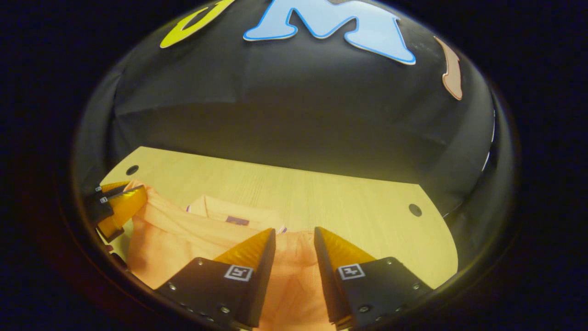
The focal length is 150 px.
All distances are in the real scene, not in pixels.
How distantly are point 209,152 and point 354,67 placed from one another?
40.3cm

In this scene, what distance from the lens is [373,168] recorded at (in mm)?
349

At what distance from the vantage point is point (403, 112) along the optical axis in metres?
0.238

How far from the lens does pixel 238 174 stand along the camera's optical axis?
0.313m

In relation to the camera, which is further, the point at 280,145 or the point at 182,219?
the point at 280,145

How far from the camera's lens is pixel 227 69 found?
8.08 inches

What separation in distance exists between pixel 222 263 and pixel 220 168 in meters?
0.295

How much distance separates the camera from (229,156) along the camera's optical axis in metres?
0.344

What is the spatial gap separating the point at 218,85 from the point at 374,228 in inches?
17.95

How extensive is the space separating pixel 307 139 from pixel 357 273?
0.286 meters

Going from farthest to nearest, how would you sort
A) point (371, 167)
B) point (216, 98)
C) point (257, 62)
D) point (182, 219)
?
point (371, 167) → point (216, 98) → point (257, 62) → point (182, 219)

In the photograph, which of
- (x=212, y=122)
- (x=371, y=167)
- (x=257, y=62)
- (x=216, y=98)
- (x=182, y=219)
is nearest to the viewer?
(x=182, y=219)

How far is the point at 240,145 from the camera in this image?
322 mm

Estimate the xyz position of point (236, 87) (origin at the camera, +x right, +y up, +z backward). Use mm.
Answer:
(-115, 186, -232)

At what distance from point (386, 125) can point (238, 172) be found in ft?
1.171

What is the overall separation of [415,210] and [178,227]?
528 mm

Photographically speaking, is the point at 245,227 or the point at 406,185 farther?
the point at 406,185

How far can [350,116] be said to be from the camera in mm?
264

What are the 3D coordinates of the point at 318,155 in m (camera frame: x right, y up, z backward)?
(0.054, 0.038, -0.331)

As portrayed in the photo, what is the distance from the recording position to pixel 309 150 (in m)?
0.324

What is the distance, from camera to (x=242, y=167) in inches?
13.19

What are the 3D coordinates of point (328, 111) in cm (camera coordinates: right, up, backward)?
(6.7, 12.9, -26.1)

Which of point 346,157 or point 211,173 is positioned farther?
point 346,157
